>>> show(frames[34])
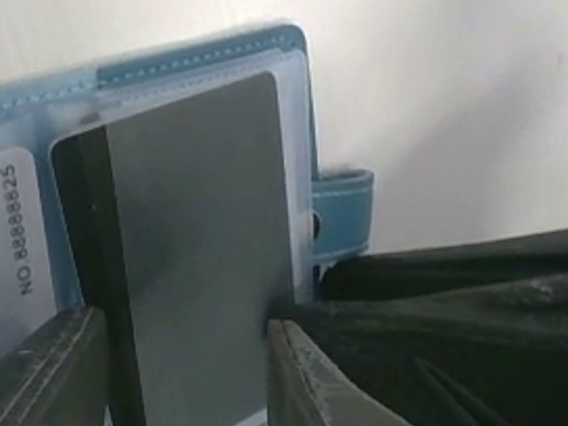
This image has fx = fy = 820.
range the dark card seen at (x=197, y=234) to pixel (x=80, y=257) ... 2.8 centimeters
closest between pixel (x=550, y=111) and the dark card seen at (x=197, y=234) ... The dark card seen at (x=197, y=234)
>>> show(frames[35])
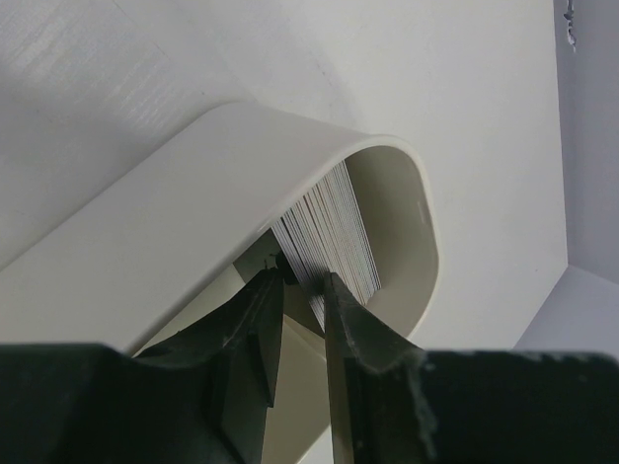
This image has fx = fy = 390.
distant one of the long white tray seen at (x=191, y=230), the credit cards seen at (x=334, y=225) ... The credit cards
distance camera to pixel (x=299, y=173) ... 10.3 centimeters
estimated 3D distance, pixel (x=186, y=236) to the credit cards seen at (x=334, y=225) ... 5.4 centimeters
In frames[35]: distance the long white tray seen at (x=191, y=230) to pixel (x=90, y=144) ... 6.0 centimeters
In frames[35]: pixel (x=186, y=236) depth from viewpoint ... 10.3 centimeters
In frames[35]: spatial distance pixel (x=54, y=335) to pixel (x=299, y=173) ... 7.6 centimeters
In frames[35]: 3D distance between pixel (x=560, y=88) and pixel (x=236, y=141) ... 35.7 centimeters
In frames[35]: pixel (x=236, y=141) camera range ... 12.7 centimeters
